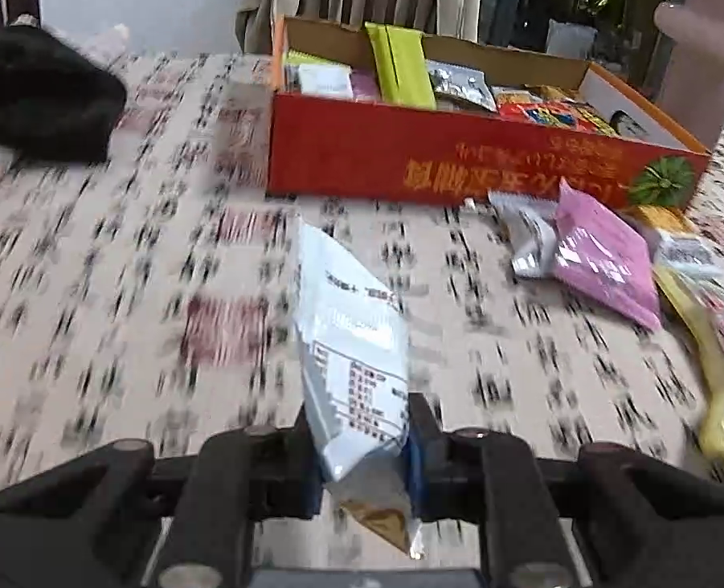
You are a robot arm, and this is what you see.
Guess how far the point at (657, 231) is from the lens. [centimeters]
The depth is 37.0 cm.
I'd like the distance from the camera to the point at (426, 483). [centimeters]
It's 9.8 cm away.
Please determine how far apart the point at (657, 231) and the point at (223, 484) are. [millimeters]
I'd say 367 mm.
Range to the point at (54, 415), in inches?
Roughly 8.5 in.
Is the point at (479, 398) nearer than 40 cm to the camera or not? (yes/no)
Yes
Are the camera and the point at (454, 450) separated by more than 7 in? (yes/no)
No
